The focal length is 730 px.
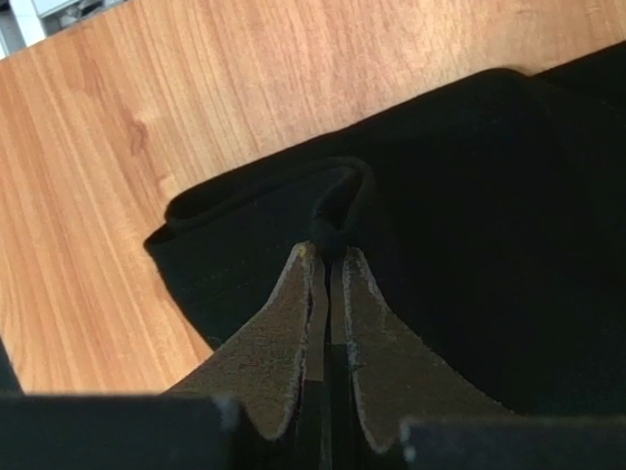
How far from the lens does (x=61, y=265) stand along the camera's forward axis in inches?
10.29

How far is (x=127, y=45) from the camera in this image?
0.231 metres

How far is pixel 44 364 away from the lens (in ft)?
0.903

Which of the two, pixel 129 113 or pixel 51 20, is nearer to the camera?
pixel 129 113

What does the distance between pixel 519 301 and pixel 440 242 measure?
2.8cm

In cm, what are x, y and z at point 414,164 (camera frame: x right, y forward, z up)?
(2.9, 20.6, 2.0)

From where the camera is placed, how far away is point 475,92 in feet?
0.644

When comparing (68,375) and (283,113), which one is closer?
(283,113)

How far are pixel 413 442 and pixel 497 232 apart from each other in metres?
0.176

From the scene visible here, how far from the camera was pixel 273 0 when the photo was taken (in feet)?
0.699

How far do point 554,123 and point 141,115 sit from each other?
130mm

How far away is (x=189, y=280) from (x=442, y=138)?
0.301ft

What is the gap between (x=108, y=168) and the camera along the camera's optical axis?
0.245 m

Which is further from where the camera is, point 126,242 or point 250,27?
point 126,242

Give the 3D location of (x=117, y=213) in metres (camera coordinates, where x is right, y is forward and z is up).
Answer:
(-0.066, 0.249, 0.008)

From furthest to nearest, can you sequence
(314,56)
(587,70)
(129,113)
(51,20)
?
(51,20), (129,113), (314,56), (587,70)

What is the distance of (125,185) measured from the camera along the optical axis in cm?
24.5

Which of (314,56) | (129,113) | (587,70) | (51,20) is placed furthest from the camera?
(51,20)

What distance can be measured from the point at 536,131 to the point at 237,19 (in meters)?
0.095

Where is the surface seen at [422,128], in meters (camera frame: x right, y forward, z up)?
(0.031, 0.204, 0.030)

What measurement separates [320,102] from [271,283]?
0.057m

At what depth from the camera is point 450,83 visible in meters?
0.203

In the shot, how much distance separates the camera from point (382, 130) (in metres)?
0.208
